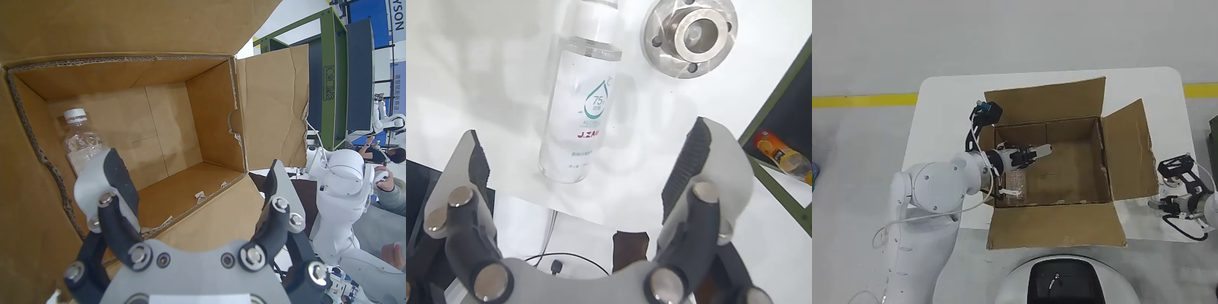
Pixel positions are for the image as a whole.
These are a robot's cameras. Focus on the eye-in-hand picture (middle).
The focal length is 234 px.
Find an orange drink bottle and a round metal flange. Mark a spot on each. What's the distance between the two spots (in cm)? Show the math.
Orange drink bottle: at (787, 159), depth: about 59.8 cm
Round metal flange: at (688, 31), depth: about 14.4 cm
Difference across the image: about 51.0 cm
Depth difference = 59.8 - 14.4 = 45.4 cm
Straight-line distance = sqrt(difference across the image^2 + depth difference^2) = sqrt(51.0^2 + 45.4^2) = 68.3 cm
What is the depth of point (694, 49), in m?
0.15
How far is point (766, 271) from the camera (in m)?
1.11
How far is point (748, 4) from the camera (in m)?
0.14
